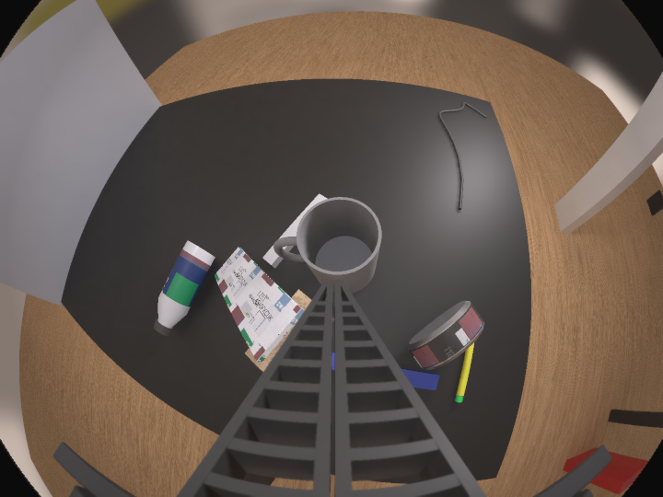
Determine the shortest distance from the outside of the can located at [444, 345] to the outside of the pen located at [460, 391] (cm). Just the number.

1.9

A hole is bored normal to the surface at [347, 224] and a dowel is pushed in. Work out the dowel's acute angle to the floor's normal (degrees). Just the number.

90

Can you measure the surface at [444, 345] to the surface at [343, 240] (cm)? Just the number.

18.8

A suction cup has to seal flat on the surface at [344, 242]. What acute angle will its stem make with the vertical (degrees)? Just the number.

0

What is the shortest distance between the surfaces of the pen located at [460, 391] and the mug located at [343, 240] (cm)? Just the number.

15.2

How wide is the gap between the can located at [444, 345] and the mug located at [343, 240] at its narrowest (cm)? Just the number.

8.7

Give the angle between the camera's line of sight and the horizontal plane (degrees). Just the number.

67

